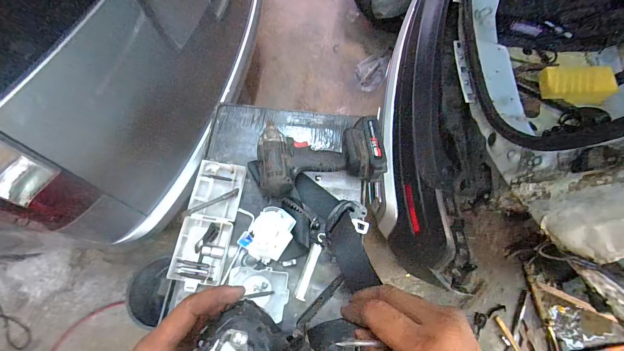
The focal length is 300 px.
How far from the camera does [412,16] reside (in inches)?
49.22

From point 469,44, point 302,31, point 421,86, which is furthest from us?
point 302,31

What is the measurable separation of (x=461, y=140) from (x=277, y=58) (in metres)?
1.26

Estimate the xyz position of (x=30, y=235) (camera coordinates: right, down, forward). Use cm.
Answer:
(-116.3, 24.7, 123.2)

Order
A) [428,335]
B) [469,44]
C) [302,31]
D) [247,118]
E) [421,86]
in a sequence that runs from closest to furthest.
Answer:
1. [428,335]
2. [247,118]
3. [469,44]
4. [421,86]
5. [302,31]

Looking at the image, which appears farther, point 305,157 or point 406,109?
point 406,109

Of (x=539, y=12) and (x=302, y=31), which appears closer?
(x=539, y=12)

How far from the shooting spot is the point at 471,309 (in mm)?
1277

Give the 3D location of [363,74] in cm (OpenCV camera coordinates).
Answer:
(31.7, -61.9, 182.2)

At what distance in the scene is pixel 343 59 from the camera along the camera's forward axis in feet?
6.26

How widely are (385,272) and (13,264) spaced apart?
5.322ft

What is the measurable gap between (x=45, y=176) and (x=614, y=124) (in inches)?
47.26

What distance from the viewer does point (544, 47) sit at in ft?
3.79

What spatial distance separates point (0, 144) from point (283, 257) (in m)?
0.60

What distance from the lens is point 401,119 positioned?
3.703 ft

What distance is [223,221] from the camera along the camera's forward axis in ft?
1.77

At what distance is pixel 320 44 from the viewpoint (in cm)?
196.7

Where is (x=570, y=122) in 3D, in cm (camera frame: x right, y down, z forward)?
(85.2, -17.5, 98.0)

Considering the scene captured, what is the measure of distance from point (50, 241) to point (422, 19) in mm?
1801

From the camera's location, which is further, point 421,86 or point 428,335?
point 421,86

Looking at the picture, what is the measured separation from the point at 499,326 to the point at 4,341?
2.09 m

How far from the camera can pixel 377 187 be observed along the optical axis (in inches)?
46.89

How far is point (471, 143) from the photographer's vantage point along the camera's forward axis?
101.4 centimetres
